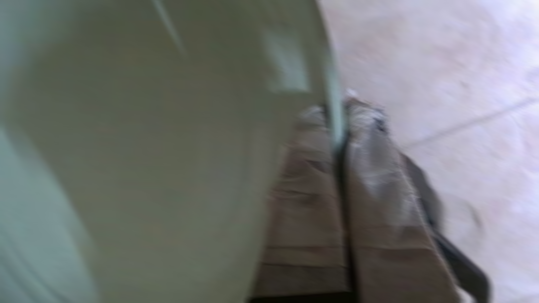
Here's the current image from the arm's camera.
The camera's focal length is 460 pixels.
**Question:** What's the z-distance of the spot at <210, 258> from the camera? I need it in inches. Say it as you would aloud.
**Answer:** seven inches

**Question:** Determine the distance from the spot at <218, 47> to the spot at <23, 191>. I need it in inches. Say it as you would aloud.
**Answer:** four inches

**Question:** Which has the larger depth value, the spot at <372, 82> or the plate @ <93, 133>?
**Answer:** the spot at <372, 82>

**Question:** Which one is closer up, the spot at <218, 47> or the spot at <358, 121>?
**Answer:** the spot at <358, 121>

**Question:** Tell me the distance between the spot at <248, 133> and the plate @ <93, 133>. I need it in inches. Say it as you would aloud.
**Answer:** three inches

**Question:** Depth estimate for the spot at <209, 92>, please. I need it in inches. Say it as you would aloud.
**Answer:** six inches

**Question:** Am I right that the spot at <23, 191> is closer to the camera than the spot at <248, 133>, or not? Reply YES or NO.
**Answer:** NO

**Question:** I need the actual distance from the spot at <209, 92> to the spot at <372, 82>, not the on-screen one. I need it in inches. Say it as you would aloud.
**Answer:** twenty-one inches

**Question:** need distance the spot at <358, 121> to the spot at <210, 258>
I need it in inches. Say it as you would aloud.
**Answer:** three inches

